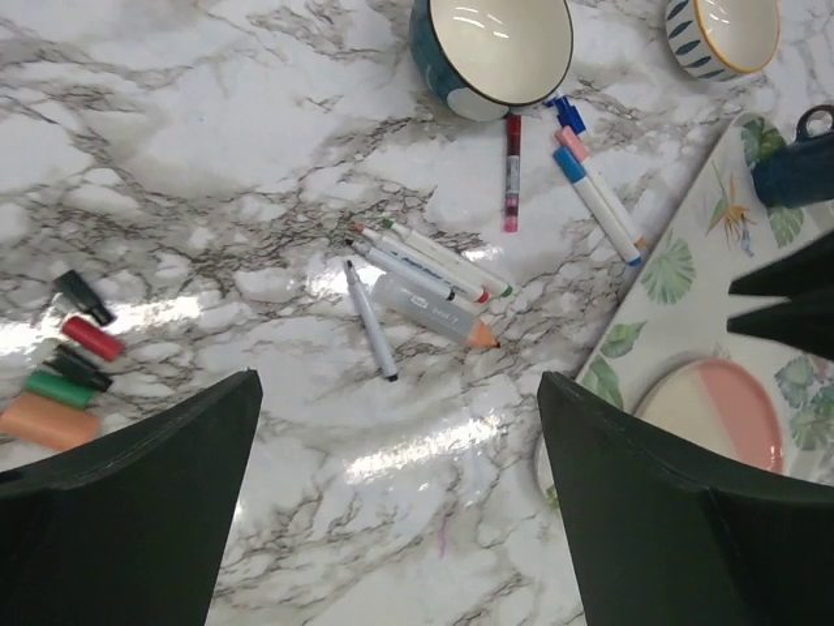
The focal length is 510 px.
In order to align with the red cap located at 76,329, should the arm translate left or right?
left

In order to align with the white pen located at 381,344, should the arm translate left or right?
left

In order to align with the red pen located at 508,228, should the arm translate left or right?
right

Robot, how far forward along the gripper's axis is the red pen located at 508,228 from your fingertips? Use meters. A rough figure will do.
0.23 m

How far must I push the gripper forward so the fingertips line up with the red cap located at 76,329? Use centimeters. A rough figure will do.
9 cm

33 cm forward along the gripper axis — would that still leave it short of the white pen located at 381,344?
no

